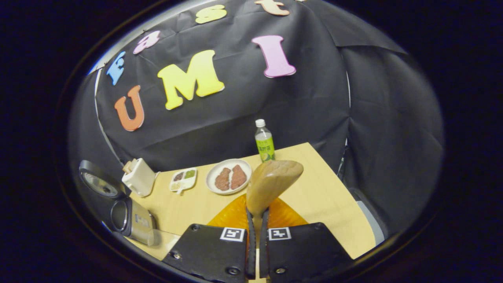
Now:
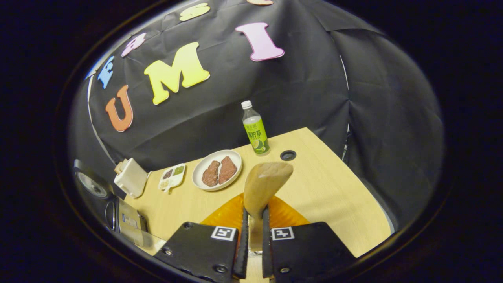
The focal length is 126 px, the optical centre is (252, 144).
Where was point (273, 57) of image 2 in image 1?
[285, 74]
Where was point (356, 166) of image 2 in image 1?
[351, 178]
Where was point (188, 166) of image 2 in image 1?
[199, 170]
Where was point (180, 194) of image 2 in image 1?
[193, 196]
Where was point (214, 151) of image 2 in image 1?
[225, 158]
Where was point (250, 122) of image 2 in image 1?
[262, 138]
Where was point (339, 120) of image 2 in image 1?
[338, 135]
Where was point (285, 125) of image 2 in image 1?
[289, 138]
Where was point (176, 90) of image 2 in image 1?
[190, 98]
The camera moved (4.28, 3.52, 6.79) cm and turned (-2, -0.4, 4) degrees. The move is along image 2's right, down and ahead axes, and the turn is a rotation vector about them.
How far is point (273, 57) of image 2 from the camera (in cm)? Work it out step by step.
In image 1: (285, 74)
Lens distortion: too large to triangulate
Depth: about 48.6 cm
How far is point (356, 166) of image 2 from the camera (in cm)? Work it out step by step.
In image 1: (351, 178)
Lens distortion: too large to triangulate
Depth: about 68.0 cm
